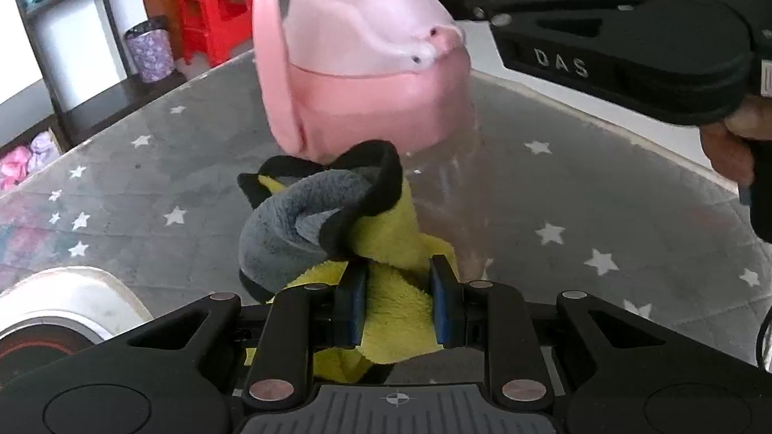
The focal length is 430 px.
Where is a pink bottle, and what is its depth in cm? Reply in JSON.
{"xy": [366, 57], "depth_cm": 15.8}
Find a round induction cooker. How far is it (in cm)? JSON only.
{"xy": [60, 311], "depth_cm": 26.1}
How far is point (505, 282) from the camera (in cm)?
28.6
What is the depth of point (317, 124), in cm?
16.8
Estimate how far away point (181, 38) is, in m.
2.095
